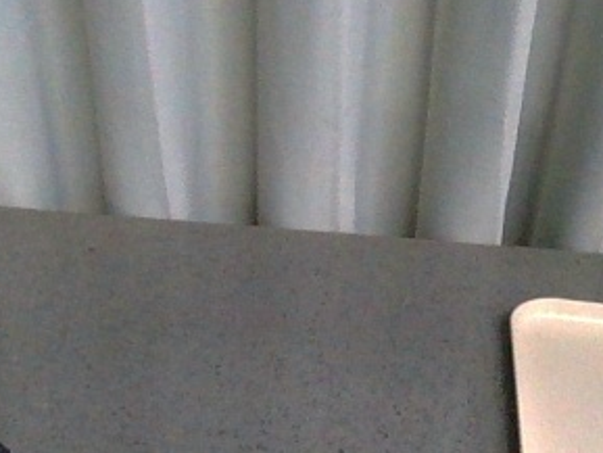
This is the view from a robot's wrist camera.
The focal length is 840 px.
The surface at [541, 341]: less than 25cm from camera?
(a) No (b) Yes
(a)
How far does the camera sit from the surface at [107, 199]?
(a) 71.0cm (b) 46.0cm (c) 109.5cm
(a)
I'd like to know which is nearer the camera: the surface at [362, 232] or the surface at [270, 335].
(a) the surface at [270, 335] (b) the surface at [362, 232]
(a)
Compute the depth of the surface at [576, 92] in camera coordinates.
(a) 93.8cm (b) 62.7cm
(b)
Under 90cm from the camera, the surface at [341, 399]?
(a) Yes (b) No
(a)
